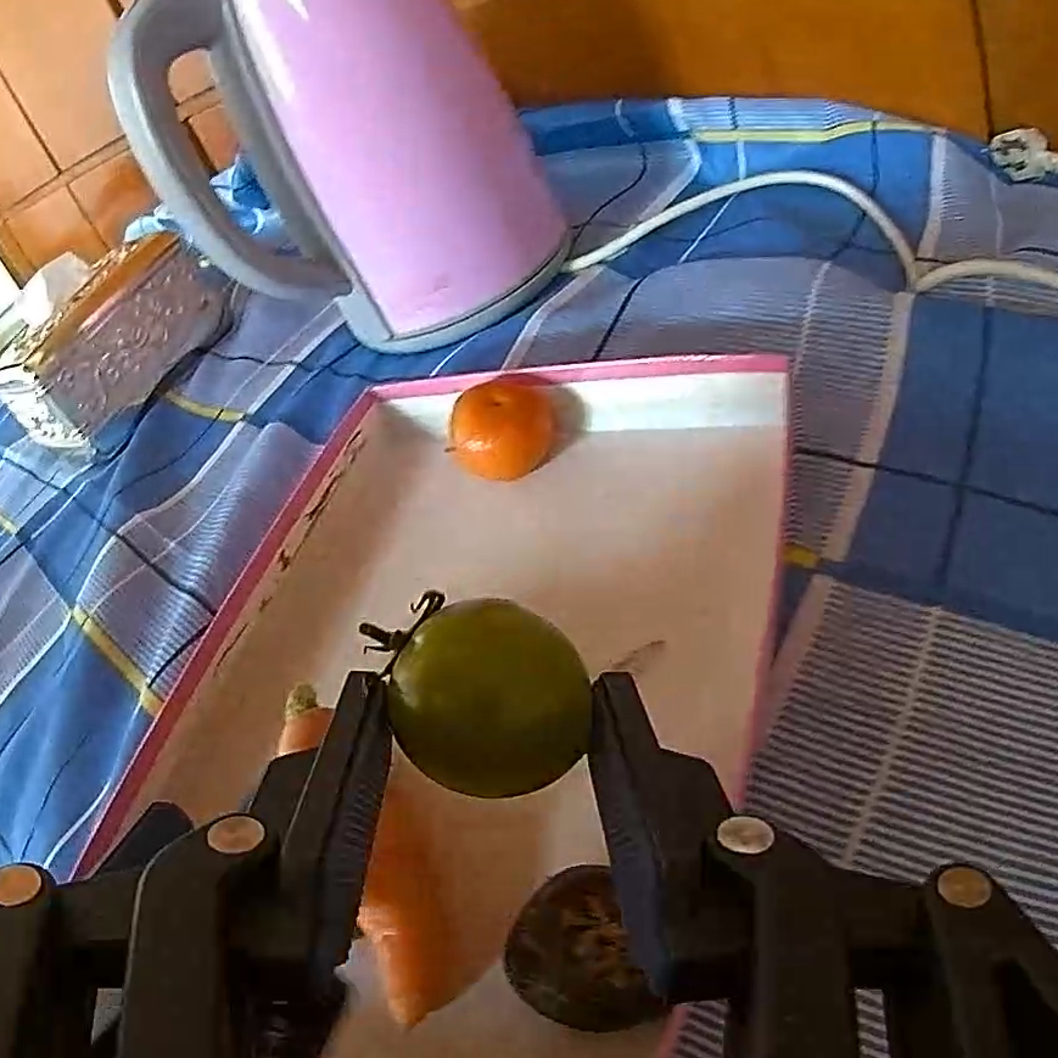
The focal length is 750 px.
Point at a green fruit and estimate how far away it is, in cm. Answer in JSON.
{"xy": [485, 688], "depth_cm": 11.3}
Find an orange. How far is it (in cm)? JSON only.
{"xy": [504, 419], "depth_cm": 28.2}
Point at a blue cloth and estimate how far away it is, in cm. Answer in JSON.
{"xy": [1025, 677], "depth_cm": 16.8}
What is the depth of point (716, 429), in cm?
27.1
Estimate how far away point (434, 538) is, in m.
0.292
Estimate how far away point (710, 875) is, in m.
0.074
